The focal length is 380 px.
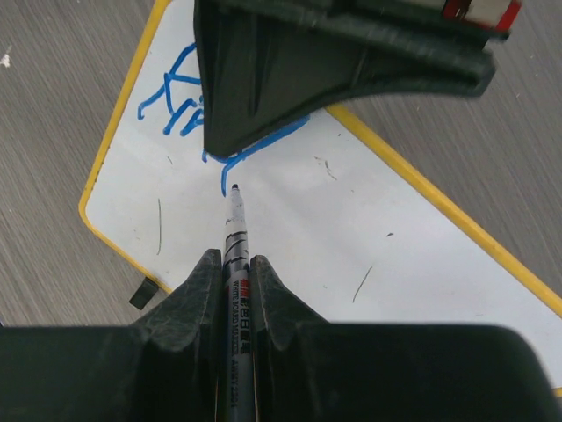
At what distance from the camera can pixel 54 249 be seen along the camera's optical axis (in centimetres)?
30.4

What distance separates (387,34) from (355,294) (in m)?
0.160

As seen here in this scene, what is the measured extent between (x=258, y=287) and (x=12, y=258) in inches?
11.40

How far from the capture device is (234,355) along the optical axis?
0.327 ft

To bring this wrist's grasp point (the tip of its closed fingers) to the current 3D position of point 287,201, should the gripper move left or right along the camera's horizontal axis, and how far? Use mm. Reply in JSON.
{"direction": "right", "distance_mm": 21}

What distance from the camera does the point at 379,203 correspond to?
0.198 m

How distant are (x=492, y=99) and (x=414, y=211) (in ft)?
1.005

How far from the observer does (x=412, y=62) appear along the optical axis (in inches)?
4.98

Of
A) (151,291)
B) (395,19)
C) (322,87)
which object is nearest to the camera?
(395,19)

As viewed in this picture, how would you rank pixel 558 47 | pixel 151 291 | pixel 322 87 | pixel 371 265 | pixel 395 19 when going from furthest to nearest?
pixel 558 47, pixel 151 291, pixel 371 265, pixel 322 87, pixel 395 19

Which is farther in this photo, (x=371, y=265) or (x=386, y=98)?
(x=386, y=98)

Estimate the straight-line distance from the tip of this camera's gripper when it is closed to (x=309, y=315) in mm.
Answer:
65

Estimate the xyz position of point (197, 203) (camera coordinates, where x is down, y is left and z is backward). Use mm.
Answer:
(-5, 55, -243)

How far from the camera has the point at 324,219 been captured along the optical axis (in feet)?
0.705

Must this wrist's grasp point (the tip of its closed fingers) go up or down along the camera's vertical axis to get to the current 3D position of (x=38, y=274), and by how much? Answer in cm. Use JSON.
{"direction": "down", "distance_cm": 3.4}

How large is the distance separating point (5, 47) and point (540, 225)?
1.810ft

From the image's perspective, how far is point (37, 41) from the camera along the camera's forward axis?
1.028 ft

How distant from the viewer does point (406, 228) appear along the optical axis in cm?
20.1

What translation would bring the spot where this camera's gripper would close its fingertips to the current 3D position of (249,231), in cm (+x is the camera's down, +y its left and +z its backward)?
(-0.7, 0.3, -9.1)

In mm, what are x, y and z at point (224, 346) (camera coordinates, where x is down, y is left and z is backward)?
(37, 16, -103)

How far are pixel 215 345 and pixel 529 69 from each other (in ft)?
1.595

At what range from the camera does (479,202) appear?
41.4 cm

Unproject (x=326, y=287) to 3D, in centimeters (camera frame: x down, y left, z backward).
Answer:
(4.9, -2.8, -24.3)

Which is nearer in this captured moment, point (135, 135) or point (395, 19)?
point (395, 19)

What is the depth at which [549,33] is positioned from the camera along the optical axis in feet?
1.474

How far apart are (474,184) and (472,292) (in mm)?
240
